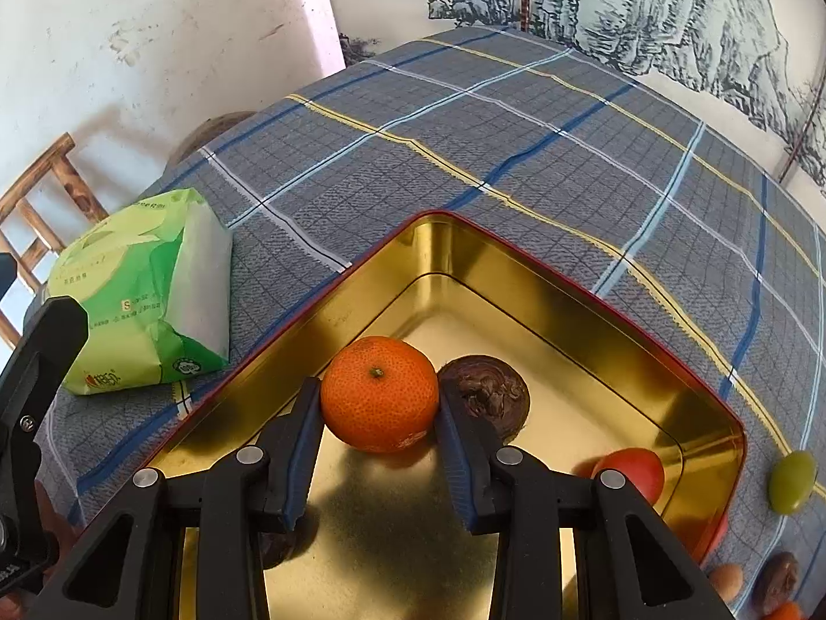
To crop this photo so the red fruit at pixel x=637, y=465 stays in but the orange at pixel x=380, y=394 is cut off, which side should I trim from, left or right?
left
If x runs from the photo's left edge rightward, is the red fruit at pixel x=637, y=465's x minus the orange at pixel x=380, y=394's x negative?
no
